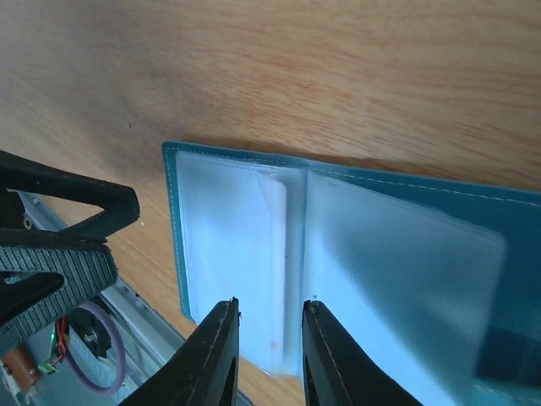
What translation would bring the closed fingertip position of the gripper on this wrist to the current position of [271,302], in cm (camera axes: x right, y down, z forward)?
(0.1, 0.8, 4.2)

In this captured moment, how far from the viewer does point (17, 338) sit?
0.106 meters

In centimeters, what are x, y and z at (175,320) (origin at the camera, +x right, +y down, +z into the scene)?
(-6.2, 8.0, 22.1)

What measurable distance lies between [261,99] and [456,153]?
7.0cm

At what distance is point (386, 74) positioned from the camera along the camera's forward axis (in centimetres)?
9.7

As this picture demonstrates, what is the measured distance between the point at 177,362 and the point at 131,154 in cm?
16.2

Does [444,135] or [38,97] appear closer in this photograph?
[444,135]

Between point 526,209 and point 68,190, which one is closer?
point 526,209

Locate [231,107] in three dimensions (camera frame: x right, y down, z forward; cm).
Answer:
(-1.5, -3.9, 13.8)

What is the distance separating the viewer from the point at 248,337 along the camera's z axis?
0.502 ft

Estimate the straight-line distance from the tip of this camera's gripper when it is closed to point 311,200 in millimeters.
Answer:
43

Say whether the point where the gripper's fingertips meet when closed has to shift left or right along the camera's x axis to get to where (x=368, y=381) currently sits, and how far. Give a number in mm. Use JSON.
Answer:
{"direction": "right", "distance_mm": 16}

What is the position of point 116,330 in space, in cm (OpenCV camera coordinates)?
(-13.0, 11.1, 28.2)

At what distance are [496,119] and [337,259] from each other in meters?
0.062

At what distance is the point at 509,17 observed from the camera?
7.7cm

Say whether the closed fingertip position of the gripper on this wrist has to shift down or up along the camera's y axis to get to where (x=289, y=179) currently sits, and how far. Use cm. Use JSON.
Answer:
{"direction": "up", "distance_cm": 4.1}

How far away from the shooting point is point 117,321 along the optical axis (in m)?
0.285

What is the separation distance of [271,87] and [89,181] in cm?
9.2

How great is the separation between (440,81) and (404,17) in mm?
20

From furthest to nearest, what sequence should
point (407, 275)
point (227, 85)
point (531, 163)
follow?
point (227, 85), point (407, 275), point (531, 163)

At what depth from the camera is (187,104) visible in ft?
0.508

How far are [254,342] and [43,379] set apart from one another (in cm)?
61.2

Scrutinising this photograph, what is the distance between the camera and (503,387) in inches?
3.75

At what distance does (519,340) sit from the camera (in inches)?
3.57

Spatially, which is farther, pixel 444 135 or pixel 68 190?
pixel 68 190

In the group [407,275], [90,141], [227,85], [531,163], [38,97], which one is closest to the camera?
[531,163]

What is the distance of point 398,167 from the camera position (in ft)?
0.335
